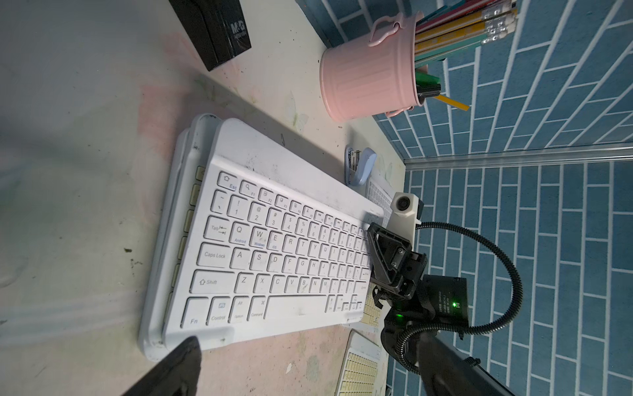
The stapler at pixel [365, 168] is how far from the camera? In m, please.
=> about 0.350 meters
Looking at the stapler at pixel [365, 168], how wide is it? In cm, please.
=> about 4.5 centimeters
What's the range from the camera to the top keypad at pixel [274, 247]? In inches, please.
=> about 7.2 inches
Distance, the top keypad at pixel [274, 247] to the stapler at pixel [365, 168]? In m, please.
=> about 0.222 meters
